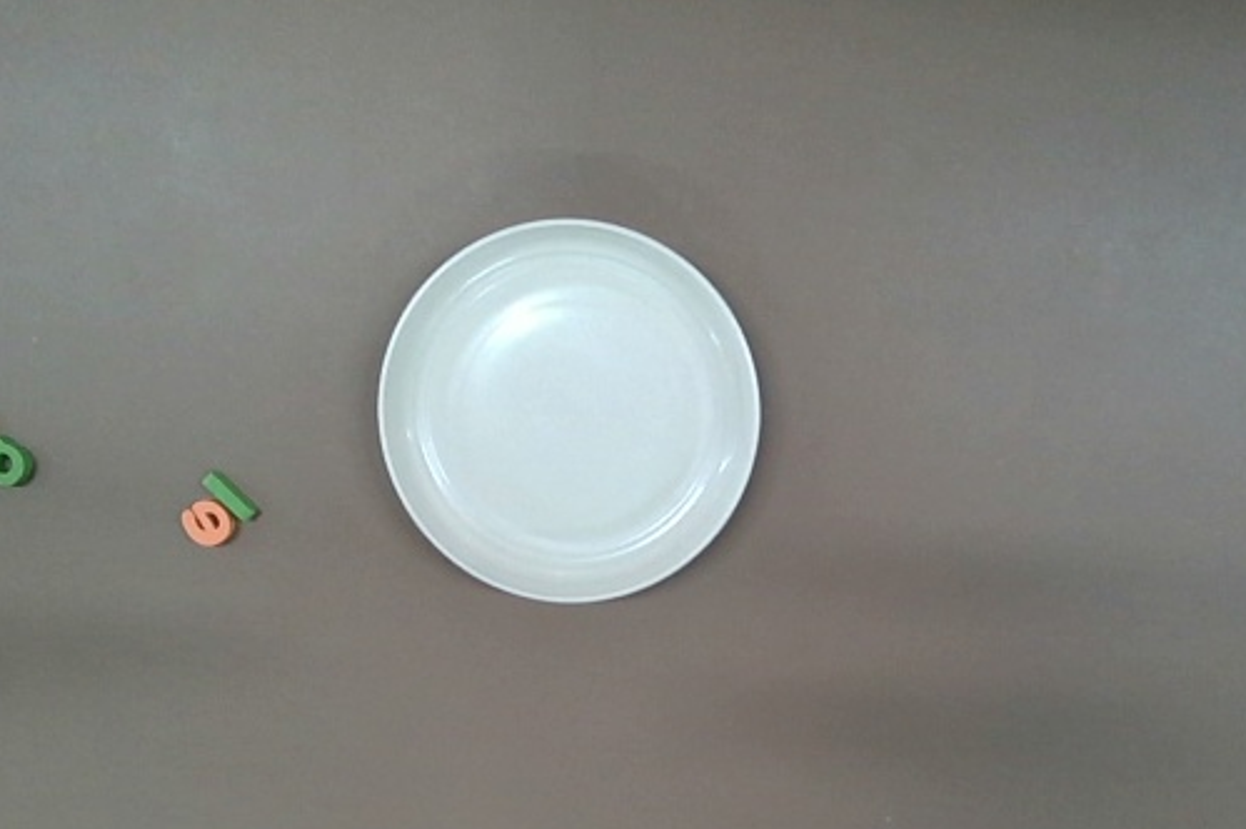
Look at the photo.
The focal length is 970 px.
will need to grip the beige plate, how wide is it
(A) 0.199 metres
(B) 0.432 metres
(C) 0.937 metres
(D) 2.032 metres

A

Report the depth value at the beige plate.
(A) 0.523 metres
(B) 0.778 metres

A

